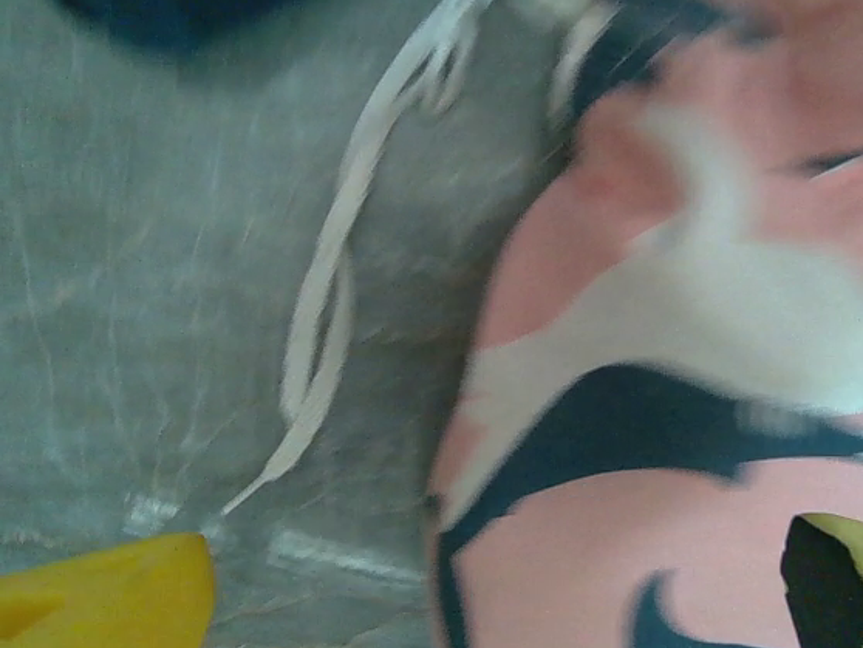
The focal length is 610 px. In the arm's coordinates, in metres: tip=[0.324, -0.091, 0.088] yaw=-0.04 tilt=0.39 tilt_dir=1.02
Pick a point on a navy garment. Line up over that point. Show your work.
Navy garment: at (160, 0)
Spot straight below the gripper: (442, 415)
Error right in the picture ≈ -0.066 m
Error up in the picture ≈ 0.108 m
Picture right, in the arm's axes = (cos(yaw), sin(yaw)) = (cos(-0.04), sin(-0.04)) = (0.999, -0.040)
Picture up, in the arm's axes = (-sin(yaw), cos(yaw)) = (0.040, 0.999)
Move = error right · picture right + error up · picture up = -0.066 · (0.999, -0.040) + 0.108 · (0.040, 0.999) = (-0.062, 0.111) m
New position = tip + move = (0.324, -0.091) + (-0.062, 0.111) = (0.262, 0.020) m
Distance to move = √((-0.062)² + 0.111²) = 0.127 m
Lined up to begin with (within 0.02 m)? 0.127 ≥ 0.02, so no
